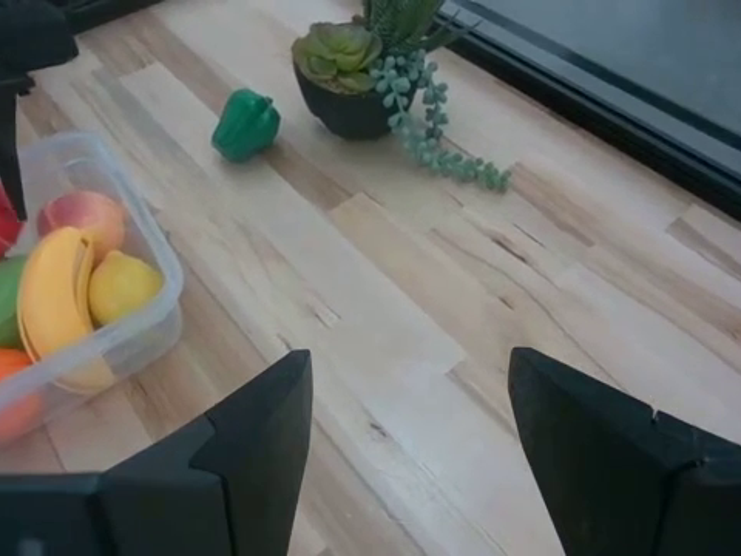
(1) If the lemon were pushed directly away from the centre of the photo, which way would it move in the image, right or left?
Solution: left
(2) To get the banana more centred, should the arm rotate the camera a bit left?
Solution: yes
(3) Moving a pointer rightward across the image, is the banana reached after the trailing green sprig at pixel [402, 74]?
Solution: no
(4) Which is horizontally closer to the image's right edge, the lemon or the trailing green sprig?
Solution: the trailing green sprig
